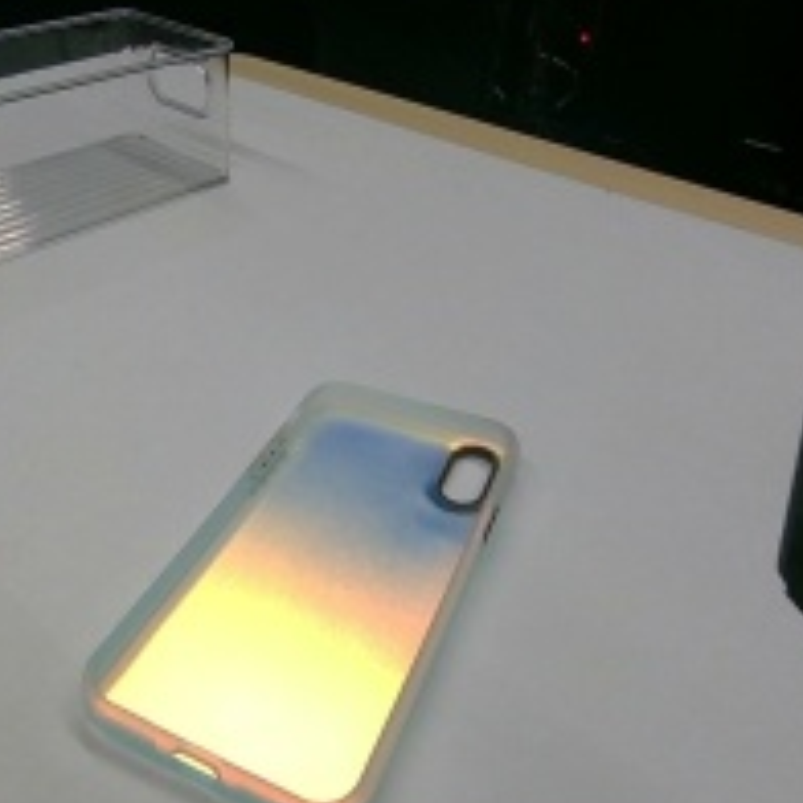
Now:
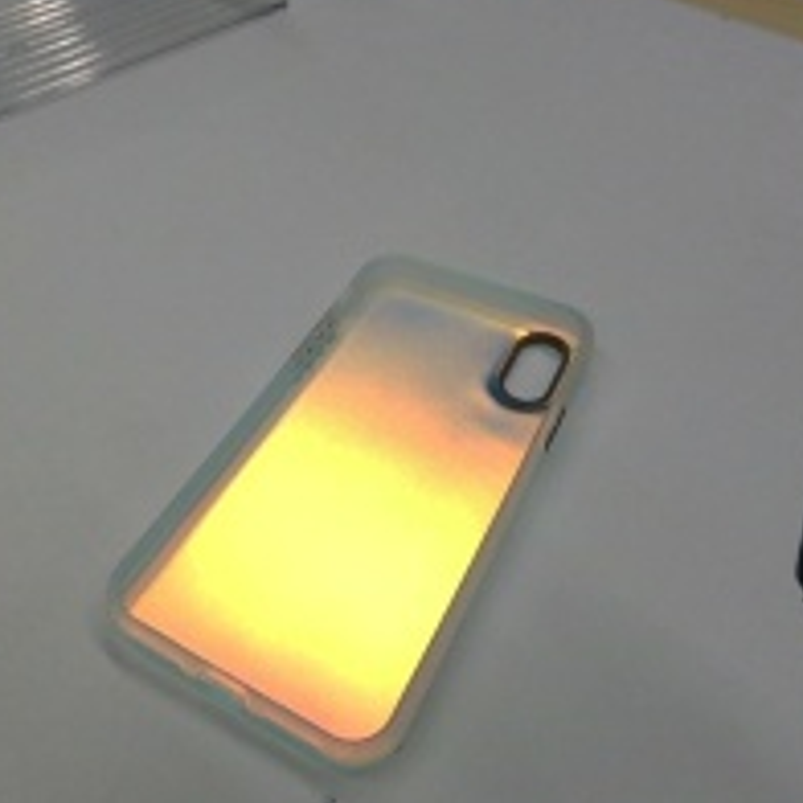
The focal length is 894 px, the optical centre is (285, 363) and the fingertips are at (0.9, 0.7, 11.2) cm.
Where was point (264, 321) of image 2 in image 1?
[219, 442]
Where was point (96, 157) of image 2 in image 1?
[57, 305]
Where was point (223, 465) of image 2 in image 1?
[187, 565]
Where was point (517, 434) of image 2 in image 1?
[457, 532]
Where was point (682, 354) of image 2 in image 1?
[599, 462]
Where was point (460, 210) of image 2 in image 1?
[393, 345]
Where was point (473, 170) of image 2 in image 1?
[402, 312]
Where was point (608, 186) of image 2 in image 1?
[522, 324]
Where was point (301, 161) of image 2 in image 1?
[246, 307]
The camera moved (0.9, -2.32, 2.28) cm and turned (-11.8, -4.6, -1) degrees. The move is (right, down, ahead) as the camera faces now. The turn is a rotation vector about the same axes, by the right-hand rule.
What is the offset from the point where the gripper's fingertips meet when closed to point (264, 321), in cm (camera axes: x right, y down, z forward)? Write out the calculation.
In image 1: (219, 442)
Lens distortion: small
Corrected for the turn = (219, 442) rotated by (11.8, 4.6, 1) degrees = (291, 257)
Shift in y = 257 − 321 = -64 px
Pixels from centre = 257 − 363 = -106 px
Depth = (focal length × move down − pixels from centre × move ahead) ÷ shift = (894 × (-2.32) − (-106) × 2.28) ÷ (-64) = (-2074.08 − (-241.68)) ÷ (-64) = -1832.4 ÷ (-64) = 28.6 cm
Right of the camera = (x − centre x) × depth ÷ focal length = (264 − 285) × 28.6 ÷ 894 = -0.7 cm
Down from the camera = (y − centre y) × depth ÷ focal length = (321 − 363) × 28.6 ÷ 894 = -1.3 cm
From the fingertips = (right, down, depth) − fingertips = (-0.7, -1.3, 28.6) − (0.9, 0.7, 11.2) = (-1.6, -2.0, 17.4) cm
Would the fingertips close on that exact spot? no
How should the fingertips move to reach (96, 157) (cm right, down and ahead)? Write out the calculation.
In image 1: (57, 305)
Lens distortion: small
Corrected for the turn = (57, 305) rotated by (11.8, 4.6, 1) degrees = (128, 114)
Shift in y = 114 − 157 = -43 px
Pixels from centre = 114 − 363 = -249 px
Depth = (focal length × move down − pixels from centre × move ahead) ÷ shift = (894 × (-2.32) − (-249) × 2.28) ÷ (-43) = (-2074.08 − (-567.72)) ÷ (-43) = -1506.36 ÷ (-43) = 35.0 cm
Right of the camera = (x − centre x) × depth ÷ focal length = (96 − 285) × 35.0 ÷ 894 = -7.4 cm
Down from the camera = (y − centre y) × depth ÷ focal length = (157 − 363) × 35.0 ÷ 894 = -8.1 cm
From the fingertips = (right, down, depth) − fingertips = (-7.4, -8.1, 35.0) − (0.9, 0.7, 11.2) = (-8.3, -8.8, 23.8) cm
Would the fingertips close on that exact spot? no
